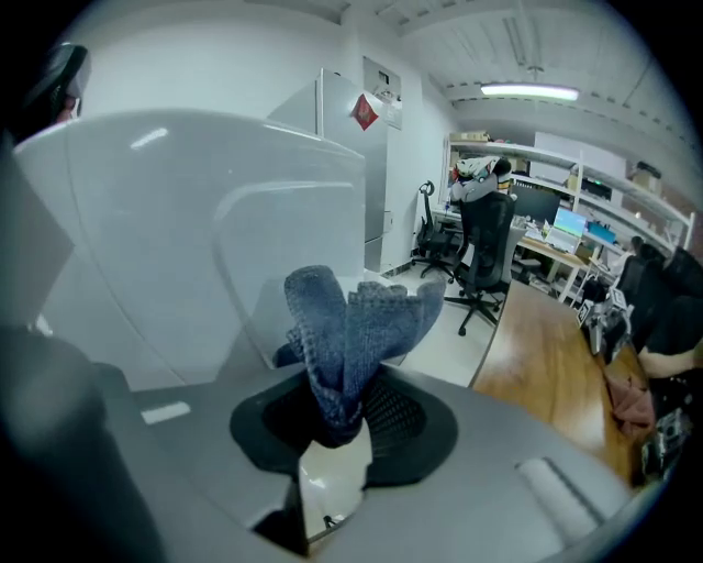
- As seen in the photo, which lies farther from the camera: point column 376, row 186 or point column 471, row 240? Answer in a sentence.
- Point column 471, row 240 is more distant.
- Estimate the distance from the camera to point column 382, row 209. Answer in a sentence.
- It's about 102.7 cm away.
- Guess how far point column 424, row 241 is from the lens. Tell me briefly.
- Close to 183.8 cm.
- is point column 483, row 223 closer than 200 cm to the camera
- Yes
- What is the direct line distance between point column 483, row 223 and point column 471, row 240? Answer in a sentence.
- It comes to 16.1 cm.
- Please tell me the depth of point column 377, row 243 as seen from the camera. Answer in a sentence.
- The camera is 110.1 cm from point column 377, row 243.
